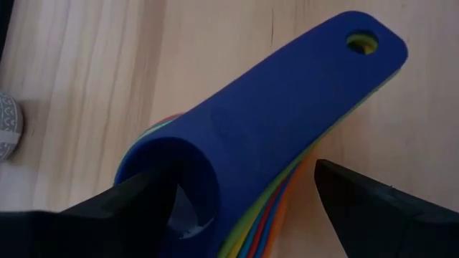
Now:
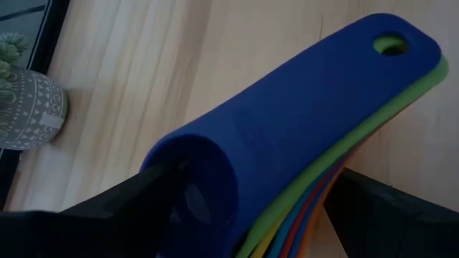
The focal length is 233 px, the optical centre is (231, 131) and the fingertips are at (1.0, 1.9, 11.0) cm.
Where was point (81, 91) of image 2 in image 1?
[36, 101]
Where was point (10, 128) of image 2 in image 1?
out of view
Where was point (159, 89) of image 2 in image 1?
[121, 94]
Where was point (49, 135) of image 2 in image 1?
[4, 151]
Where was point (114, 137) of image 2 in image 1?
[78, 146]
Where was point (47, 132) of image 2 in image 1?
[2, 149]
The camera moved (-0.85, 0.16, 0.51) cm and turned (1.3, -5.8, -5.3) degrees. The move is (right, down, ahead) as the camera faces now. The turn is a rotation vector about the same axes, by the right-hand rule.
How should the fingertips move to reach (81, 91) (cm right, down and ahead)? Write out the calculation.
Same point in image 1: (36, 101)
Lens distortion: small
With the camera's turn undone = (36, 101) rotated by (-1.3, 5.8, 5.3) degrees = (77, 93)
Parallax in x = 77 - 81 = -4 px, too small to triangulate
Depth by eye ~ 27.9 cm
Right of the camera = (x - centre x) * depth / focal length = (81 - 231) * 27.9 / 233 = -18.0 cm
Down from the camera = (y - centre y) * depth / focal length = (91 - 131) * 27.9 / 233 = -4.8 cm
From the fingertips = (right, down, depth) - fingertips = (-18.0, -4.8, 27.9) - (1.0, 1.9, 11.0) = (-19.0, -6.7, 16.9) cm
Would the fingertips close on that exact spot? no
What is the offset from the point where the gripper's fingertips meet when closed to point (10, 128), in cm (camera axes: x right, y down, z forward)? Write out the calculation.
Same point in image 1: out of view, so can't triangulate
Depth by eye ~ 22.7 cm
Right of the camera ~ -21.8 cm
Down from the camera ~ -0.3 cm
From the fingertips = (right, down, depth) - fingertips = (-21.8, -0.3, 22.7) - (1.0, 1.9, 11.0) = (-22.8, -2.2, 11.7) cm
Would the fingertips close on that exact spot? no
